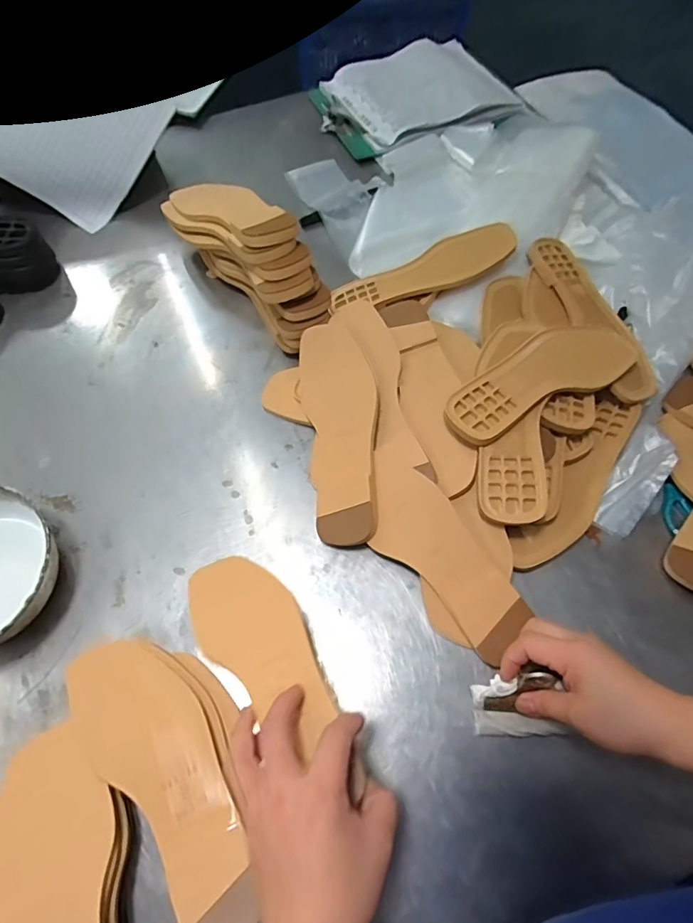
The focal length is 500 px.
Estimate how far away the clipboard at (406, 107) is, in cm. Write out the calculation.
Edges: (309, 91), (529, 110)
Actual size ≈ 35.4 cm
Apparent size = √((529 − 309)² + (110 − 91)²) = 221 px
Depth = focal length × actual size ÷ apparent size = 500 × 35.4 ÷ 221 = 80.1 cm
